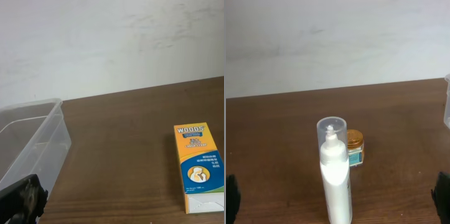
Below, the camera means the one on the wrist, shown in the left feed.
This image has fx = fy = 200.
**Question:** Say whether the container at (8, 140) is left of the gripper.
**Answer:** yes

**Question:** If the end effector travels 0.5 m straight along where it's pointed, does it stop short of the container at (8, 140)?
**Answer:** no

